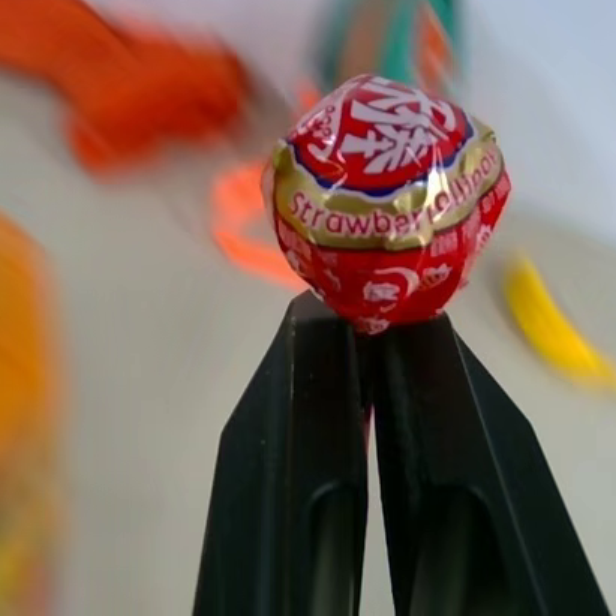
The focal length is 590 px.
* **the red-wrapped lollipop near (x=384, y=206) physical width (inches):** 1
